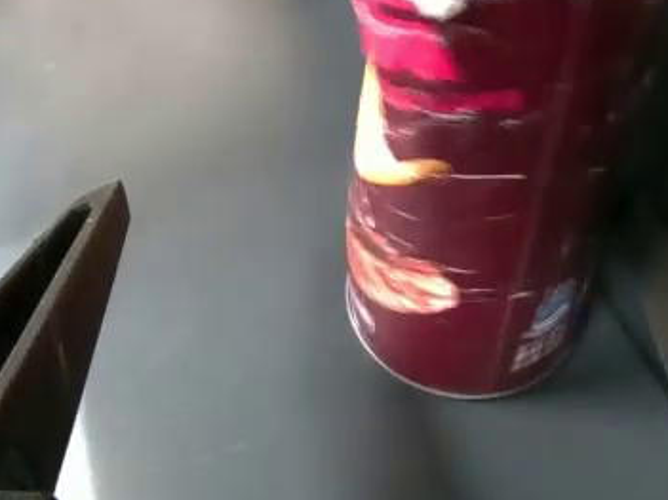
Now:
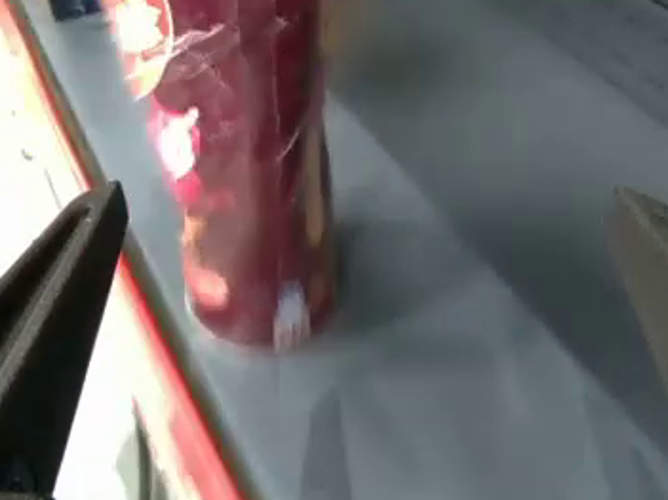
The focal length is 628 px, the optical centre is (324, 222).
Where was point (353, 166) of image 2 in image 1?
hidden
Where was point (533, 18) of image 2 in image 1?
hidden
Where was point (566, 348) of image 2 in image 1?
out of view
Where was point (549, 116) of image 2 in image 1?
hidden
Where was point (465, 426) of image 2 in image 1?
out of view
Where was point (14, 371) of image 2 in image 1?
on the gripper
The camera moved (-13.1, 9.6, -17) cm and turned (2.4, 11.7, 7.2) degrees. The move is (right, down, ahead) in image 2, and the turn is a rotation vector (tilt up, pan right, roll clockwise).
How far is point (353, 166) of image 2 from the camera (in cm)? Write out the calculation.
Same point in image 1: hidden, so can't triangulate
Depth by eye ≈ 34.9 cm
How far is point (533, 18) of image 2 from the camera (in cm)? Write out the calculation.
Same point in image 1: hidden, so can't triangulate
Depth by eye ≈ 40.9 cm
